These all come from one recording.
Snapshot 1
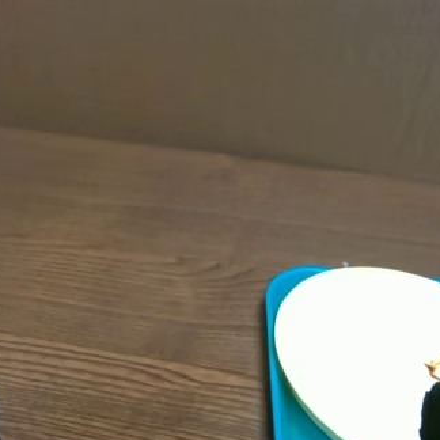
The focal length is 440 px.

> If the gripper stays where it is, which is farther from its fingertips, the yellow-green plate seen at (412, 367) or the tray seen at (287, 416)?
The yellow-green plate
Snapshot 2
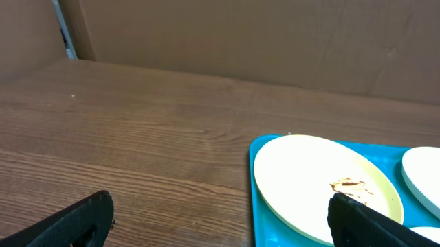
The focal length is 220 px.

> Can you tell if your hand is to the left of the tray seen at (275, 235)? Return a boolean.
True
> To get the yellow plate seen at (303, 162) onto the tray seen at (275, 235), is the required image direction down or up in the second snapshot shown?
Down
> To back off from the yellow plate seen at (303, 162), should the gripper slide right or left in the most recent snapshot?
Left
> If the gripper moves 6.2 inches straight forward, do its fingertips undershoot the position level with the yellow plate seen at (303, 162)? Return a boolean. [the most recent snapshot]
True
